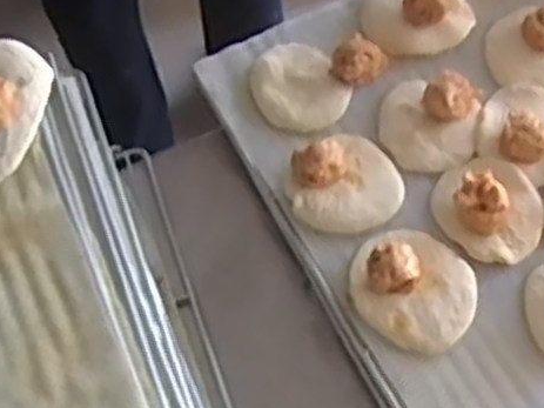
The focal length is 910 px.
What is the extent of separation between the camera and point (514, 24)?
0.779m

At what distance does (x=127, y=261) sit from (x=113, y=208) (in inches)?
1.87

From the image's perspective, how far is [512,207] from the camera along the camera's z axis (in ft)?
2.221

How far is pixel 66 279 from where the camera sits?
24.09 inches

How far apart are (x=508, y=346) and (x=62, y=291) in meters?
0.305

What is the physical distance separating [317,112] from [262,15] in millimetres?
768

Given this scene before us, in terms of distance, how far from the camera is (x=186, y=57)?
1.794 m

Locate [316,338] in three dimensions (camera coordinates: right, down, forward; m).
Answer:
(0.035, 0.102, 0.694)

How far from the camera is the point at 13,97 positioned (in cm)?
67.3

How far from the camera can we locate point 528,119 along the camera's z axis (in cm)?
69.3

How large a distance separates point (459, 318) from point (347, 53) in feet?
0.811

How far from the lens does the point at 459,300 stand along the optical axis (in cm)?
64.6

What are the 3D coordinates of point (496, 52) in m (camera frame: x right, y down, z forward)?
(0.193, -0.131, 0.771)

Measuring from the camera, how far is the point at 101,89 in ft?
4.439

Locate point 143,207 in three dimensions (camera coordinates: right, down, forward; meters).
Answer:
(-0.104, 0.003, 0.779)

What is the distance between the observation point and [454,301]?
2.120 feet
